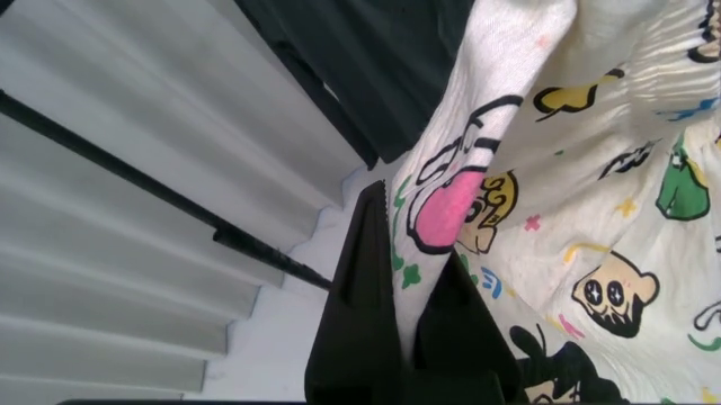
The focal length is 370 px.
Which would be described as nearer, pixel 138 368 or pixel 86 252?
pixel 86 252

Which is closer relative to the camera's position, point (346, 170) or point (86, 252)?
point (86, 252)

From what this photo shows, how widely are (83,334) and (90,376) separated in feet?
0.578

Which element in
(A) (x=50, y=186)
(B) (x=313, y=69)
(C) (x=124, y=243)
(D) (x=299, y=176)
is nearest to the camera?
(B) (x=313, y=69)

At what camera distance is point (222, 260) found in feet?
4.471

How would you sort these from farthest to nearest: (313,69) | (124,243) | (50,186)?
(124,243)
(50,186)
(313,69)

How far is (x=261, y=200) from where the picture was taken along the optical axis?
1372mm

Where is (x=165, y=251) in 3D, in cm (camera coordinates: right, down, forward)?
(-65.9, 16.0, 123.9)

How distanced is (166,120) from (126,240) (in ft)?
1.313

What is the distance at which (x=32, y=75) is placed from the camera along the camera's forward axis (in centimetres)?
84.9

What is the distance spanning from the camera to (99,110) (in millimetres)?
967

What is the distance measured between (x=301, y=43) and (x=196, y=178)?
0.689 m

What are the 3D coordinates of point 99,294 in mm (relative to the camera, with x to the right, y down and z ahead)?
(-837, 290, 1169)

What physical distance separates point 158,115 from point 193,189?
0.262 m

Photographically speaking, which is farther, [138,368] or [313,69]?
[138,368]

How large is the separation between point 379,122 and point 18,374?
1.280 meters

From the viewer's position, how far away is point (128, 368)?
129.6 centimetres

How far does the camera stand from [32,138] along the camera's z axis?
2.971ft

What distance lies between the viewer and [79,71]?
90.8cm

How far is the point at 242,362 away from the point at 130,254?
61.5 cm

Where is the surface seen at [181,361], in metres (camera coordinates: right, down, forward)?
(-0.703, 0.626, 1.444)

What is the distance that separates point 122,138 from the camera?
102.6 centimetres

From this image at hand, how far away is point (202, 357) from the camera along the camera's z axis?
146.4cm
